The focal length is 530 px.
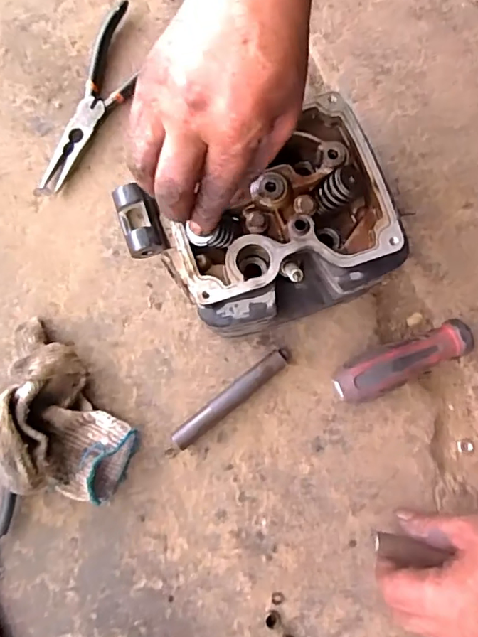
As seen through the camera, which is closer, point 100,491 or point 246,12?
point 246,12

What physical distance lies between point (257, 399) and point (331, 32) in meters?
0.35

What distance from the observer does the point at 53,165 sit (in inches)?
18.24

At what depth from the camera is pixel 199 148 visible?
11.44 inches

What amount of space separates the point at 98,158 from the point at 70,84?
0.08 m

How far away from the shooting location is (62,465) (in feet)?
1.35

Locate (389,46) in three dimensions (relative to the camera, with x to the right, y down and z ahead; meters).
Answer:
(0.142, -0.256, 0.483)

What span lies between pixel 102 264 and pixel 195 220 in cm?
14.5

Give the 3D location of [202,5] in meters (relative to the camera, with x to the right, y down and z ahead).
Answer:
(-0.020, -0.173, 0.284)

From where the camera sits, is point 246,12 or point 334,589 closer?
point 246,12

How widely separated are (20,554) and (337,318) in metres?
0.32

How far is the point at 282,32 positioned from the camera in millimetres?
276

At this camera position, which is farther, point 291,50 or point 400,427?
point 400,427

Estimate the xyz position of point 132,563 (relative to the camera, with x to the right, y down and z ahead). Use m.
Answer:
(-0.083, 0.191, 0.422)

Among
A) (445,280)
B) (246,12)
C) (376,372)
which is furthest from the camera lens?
(445,280)

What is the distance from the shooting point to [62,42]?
19.23 inches

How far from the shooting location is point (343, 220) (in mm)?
403

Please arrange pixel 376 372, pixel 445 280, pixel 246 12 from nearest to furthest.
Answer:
pixel 246 12 < pixel 376 372 < pixel 445 280

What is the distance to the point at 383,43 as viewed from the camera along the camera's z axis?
1.585 ft

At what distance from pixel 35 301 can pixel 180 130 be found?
0.24 meters

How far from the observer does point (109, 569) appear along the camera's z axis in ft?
1.38

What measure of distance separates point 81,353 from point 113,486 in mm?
110

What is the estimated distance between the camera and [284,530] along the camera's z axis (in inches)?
16.65
